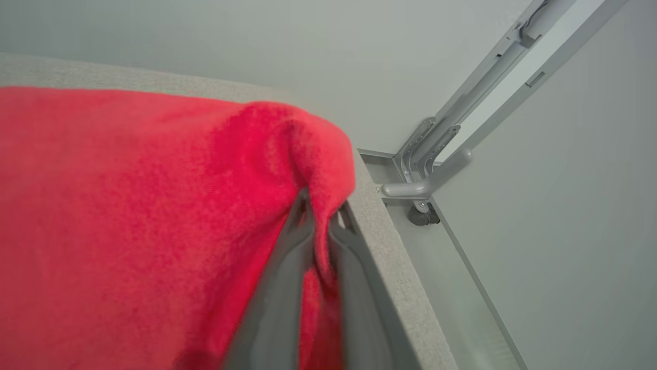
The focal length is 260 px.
Along the camera's viewing axis, the metal rail at column 464, row 113 is 69.0 centimeters out.
The camera is separated from the surface at column 333, row 41 by 52.4 centimeters.
The surface at column 433, row 31 is at a depth of 54.6 centimeters.
The straight-line distance between the metal rail at column 464, row 113 and the surface at column 424, row 36 is 24.4 centimeters.
The distance from the surface at column 333, row 41 to the surface at column 397, row 30 is 13.4 centimeters.
The distance between the camera and the surface at column 513, row 117 comes out to 55.8 centimeters.
